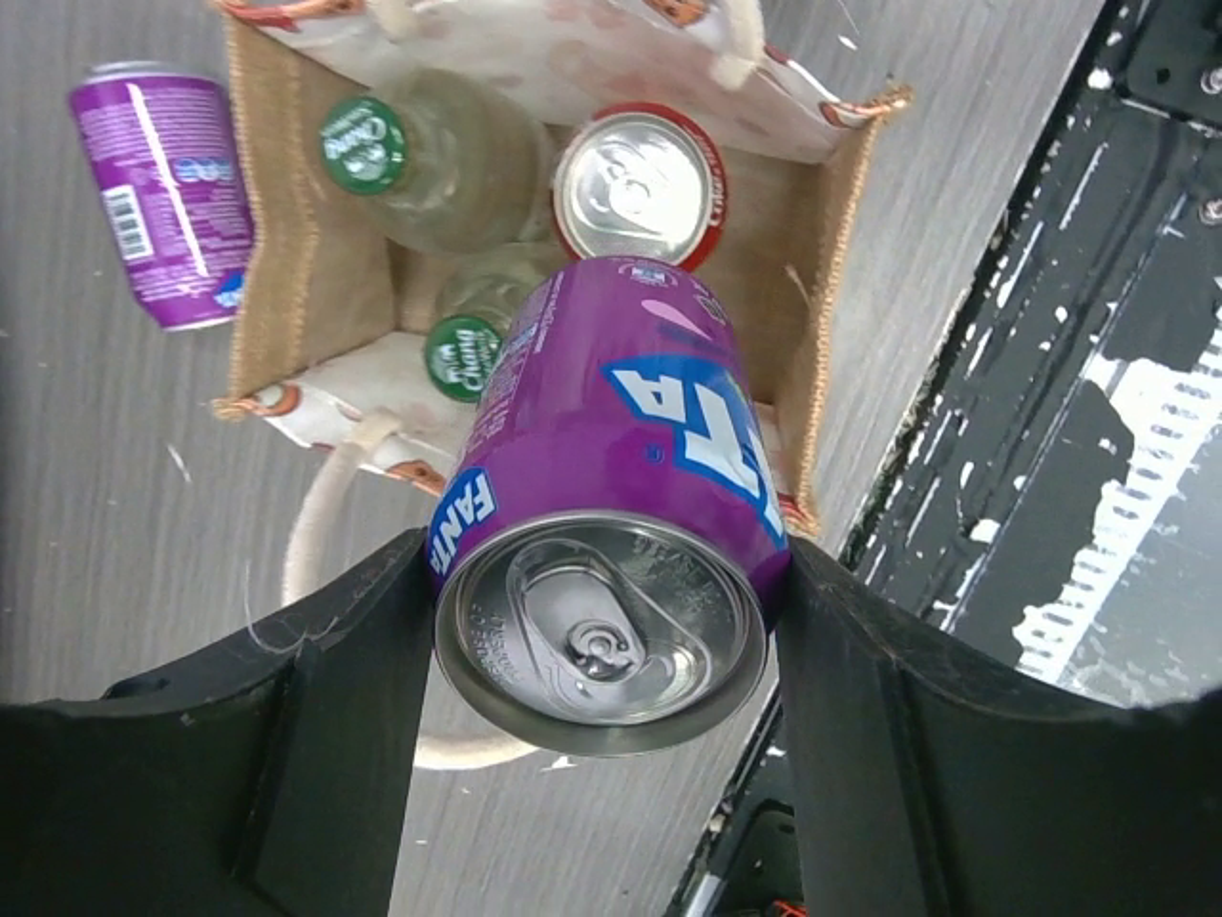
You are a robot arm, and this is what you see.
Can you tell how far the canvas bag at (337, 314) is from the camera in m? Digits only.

0.300

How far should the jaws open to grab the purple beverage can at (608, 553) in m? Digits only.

0.056

